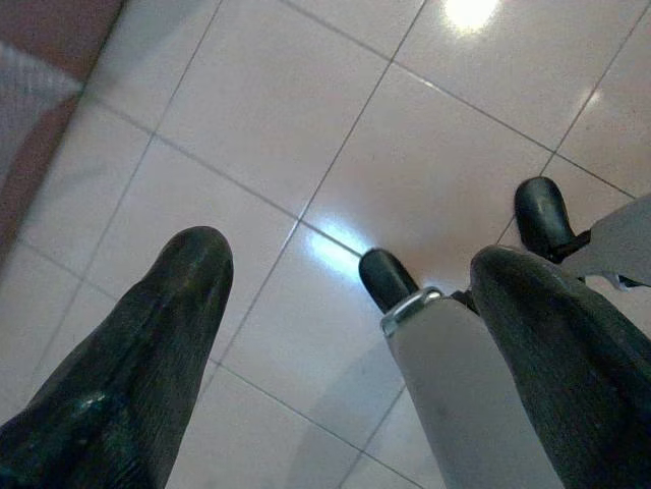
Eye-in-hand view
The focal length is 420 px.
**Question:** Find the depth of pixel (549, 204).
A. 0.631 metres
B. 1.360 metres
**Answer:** A

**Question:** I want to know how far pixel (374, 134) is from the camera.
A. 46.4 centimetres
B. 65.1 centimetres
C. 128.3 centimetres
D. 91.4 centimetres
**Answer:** B

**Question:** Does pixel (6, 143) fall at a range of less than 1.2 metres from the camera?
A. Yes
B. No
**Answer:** A

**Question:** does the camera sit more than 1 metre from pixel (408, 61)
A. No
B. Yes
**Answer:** A

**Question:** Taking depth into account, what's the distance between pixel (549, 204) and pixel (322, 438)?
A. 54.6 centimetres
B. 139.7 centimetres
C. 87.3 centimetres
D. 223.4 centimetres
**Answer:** A

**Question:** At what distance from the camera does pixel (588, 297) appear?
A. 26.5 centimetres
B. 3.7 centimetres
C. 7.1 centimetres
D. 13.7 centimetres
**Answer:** C

